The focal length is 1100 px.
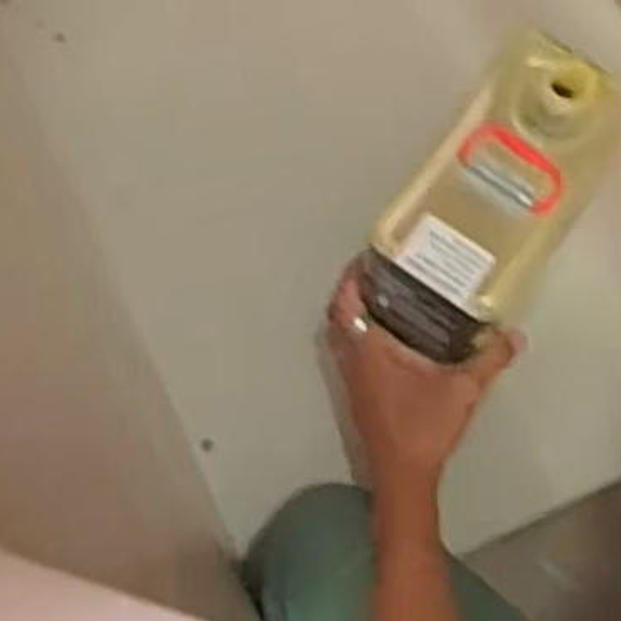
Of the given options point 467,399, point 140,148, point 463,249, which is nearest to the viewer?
point 463,249

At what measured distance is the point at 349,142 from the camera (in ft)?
3.568

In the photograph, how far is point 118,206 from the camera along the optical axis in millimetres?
1031

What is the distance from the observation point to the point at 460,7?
103.5cm

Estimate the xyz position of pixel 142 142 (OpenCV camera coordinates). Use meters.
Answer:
(-0.157, -0.157, 1.034)

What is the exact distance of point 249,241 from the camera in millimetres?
1092

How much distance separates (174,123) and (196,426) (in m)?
0.289

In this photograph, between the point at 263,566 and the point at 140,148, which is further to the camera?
the point at 140,148

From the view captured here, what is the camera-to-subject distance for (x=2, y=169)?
0.758m

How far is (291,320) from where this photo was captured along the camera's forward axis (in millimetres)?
1094

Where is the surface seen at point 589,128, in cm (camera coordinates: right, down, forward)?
(15.7, -10.2, 62.0)

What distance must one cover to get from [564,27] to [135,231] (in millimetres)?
434

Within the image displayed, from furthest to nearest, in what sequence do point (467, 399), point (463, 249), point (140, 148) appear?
point (140, 148), point (467, 399), point (463, 249)

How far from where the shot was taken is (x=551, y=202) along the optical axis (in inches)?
24.31

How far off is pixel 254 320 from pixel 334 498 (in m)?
0.426

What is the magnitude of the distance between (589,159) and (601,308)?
232 mm

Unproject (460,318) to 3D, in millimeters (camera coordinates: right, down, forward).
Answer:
(84, 5, 614)

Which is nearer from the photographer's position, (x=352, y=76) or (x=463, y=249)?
(x=463, y=249)

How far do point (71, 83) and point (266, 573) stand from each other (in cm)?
50.5

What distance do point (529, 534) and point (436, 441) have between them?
267 millimetres

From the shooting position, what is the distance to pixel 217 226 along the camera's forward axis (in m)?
1.081

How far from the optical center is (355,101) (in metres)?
1.084

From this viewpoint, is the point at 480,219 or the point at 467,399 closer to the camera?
the point at 480,219
